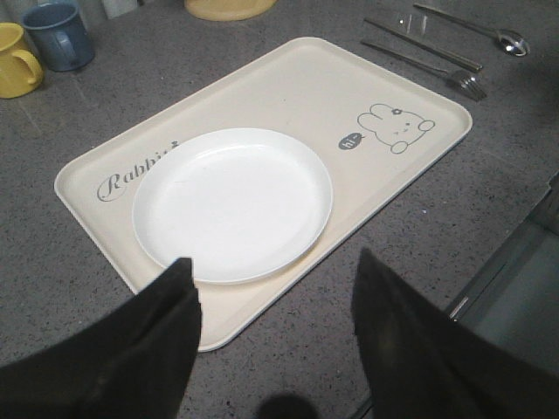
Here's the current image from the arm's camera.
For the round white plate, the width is 180 millimeters.
